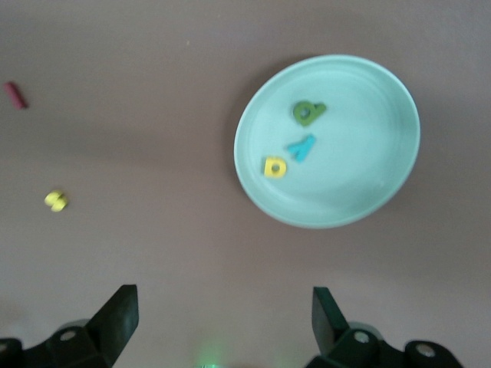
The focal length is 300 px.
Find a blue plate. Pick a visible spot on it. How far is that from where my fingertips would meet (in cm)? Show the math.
Where the fingertips would meet: at (227, 293), depth ≈ 16.4 cm
Blue plate: at (358, 161), depth ≈ 35.0 cm
Forward = object depth − fingertip depth = 35.0 − 16.4 = 18.6 cm
Right of the fingertips ≈ 14.2 cm
Down from the fingertips ≈ -8.8 cm
Distance = √(forward² + right² + down²) = √(18.6² + 14.2² + (-8.8)²) = 25.0 cm
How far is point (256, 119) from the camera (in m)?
0.321
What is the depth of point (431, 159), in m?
0.352
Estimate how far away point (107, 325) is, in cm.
11.7
